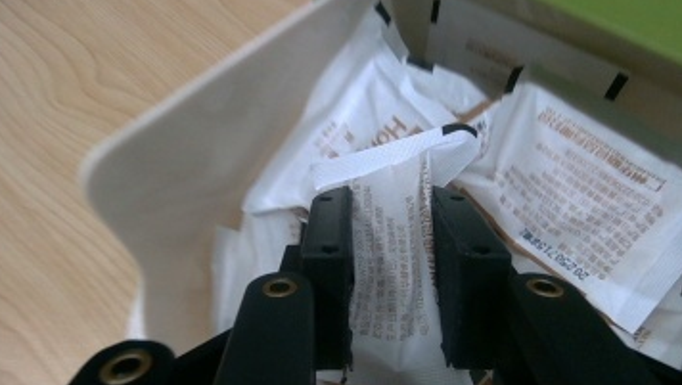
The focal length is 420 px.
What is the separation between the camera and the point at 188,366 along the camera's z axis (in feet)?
0.208

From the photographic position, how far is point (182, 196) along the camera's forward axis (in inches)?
4.37

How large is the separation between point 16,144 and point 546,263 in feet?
0.879

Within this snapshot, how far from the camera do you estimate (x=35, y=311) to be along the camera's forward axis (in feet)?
0.593

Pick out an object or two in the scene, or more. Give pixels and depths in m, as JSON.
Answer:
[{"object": "box", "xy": [190, 158], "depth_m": 0.107}]

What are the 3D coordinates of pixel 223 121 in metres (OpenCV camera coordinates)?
(-0.030, -0.018, 0.109)

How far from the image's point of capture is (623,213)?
0.107 metres

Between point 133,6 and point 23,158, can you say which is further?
point 133,6

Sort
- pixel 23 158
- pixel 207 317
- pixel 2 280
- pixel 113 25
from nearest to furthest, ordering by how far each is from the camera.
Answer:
pixel 207 317 → pixel 2 280 → pixel 23 158 → pixel 113 25

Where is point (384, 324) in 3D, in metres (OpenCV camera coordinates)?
(0.009, 0.027, 0.084)

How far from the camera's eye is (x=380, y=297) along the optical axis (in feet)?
0.281

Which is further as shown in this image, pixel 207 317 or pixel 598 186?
pixel 207 317

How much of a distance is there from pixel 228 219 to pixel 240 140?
0.084 feet

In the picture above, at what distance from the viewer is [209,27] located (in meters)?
0.291

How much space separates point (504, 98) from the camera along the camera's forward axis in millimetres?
126

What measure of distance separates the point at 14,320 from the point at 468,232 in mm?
198

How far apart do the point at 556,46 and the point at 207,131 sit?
10.6cm

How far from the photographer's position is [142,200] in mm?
101
